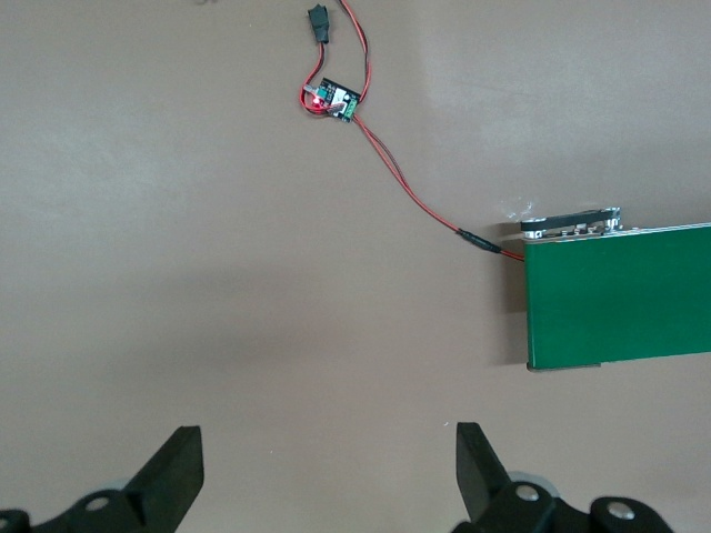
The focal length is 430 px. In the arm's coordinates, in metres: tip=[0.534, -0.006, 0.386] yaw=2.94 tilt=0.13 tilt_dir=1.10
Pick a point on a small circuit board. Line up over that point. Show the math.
Small circuit board: pixel (331, 93)
Going straight down, the gripper lands at: (361, 255)
Error right in the picture ~ -0.032 m
Error up in the picture ~ 0.195 m
Picture right, in the arm's axes = (cos(yaw), sin(yaw)) = (cos(2.94), sin(2.94)) = (-0.980, 0.200)
Picture up, in the arm's axes = (-sin(yaw), cos(yaw)) = (-0.200, -0.980)
Move = error right * picture right + error up * picture up = -0.032 * (-0.980, 0.200) + 0.195 * (-0.200, -0.980) = (-0.008, -0.197) m
Goal = tip + move = (0.534, -0.006) + (-0.008, -0.197) = (0.526, -0.203) m
Length of the move = sqrt((-0.008)**2 + (-0.197)**2) = 0.197 m
Lined up before the move (within 0.02 m)? 0.197 >= 0.02, so no
